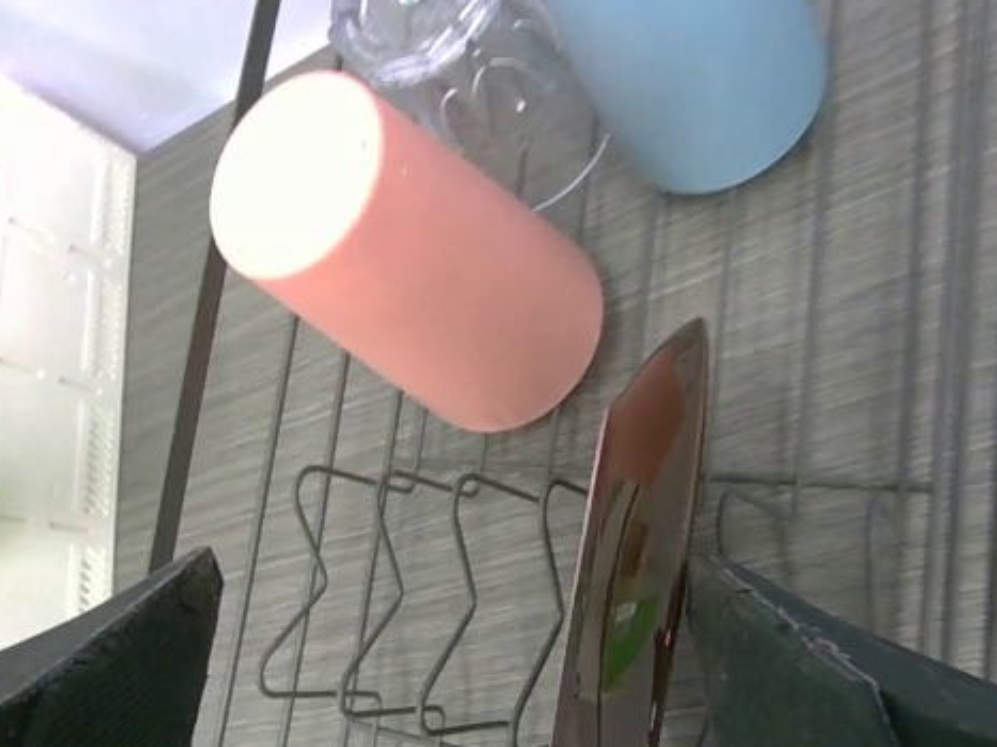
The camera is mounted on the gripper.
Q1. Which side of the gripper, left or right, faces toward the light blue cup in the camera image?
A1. Right

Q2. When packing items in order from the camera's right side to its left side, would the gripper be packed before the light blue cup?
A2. No

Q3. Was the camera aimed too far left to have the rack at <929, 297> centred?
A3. Yes

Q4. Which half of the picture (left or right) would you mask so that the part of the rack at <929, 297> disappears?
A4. Right

